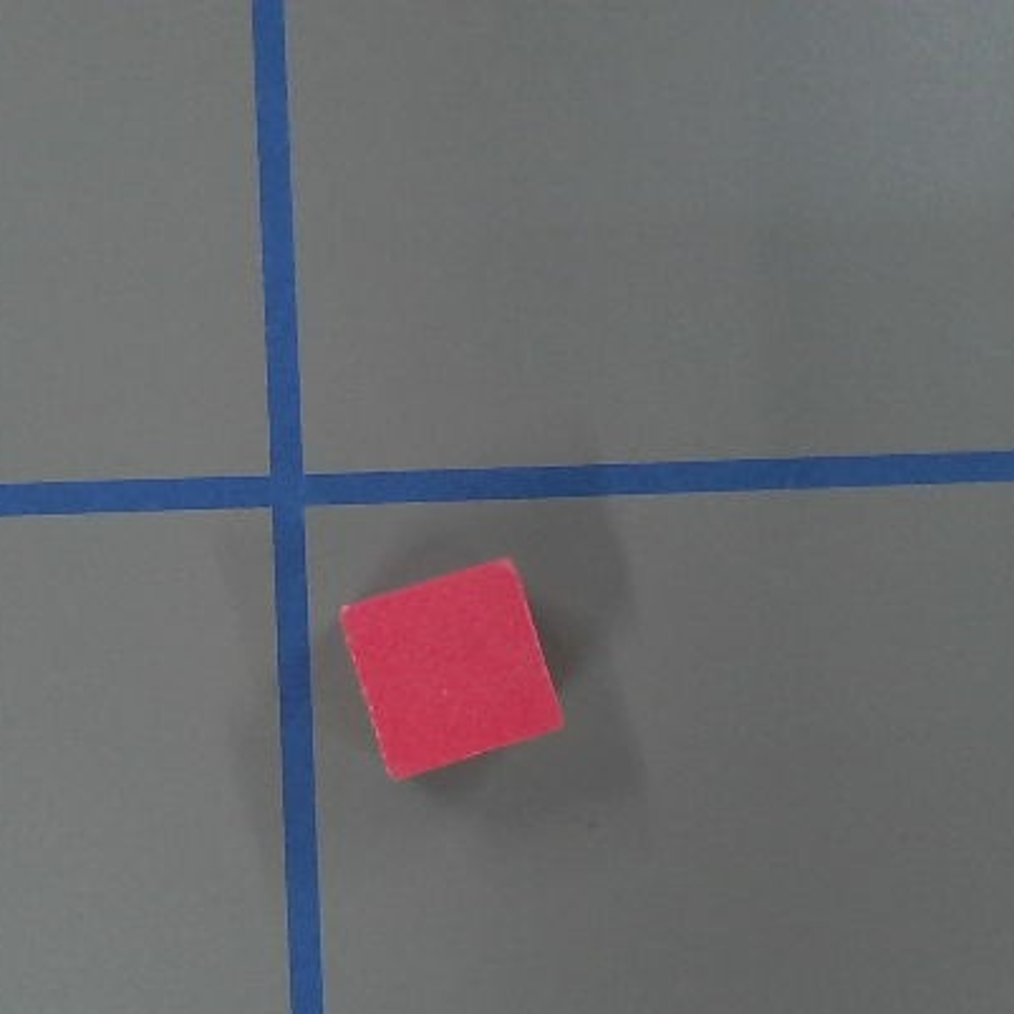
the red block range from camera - 31.3 cm
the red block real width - 4.9 cm
